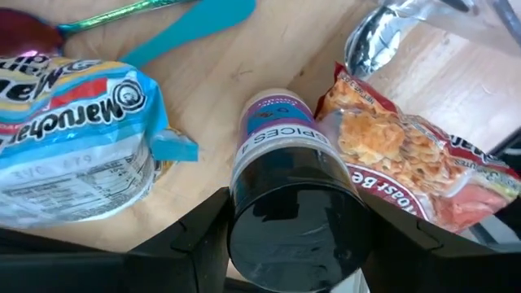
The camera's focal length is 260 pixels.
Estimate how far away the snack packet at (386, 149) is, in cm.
15.3
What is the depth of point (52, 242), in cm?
20.0
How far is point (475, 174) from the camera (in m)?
0.145
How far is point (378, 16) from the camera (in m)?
0.157
